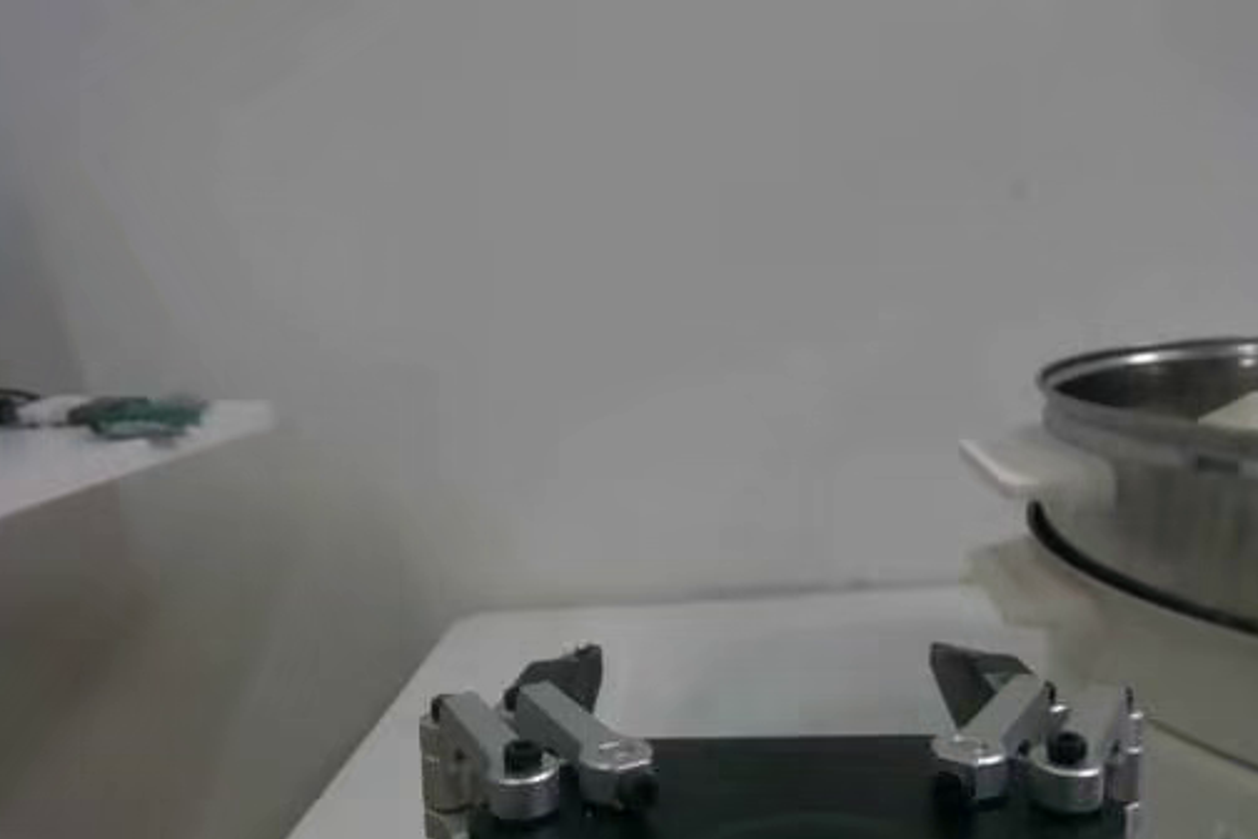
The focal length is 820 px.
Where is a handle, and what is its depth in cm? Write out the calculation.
Pixel: (1032, 468)
Edge pixels: (963, 459), (1110, 469)
Apparent span = √((1110 - 963)² + (469 - 459)²) = 147 px
True span ≈ 6.5 cm
Distance = focal length · true span / apparent span = 820 · 6.5 / 147 = 36.3 cm
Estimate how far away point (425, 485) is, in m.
0.703
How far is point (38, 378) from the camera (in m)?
0.680
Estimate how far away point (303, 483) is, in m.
0.703
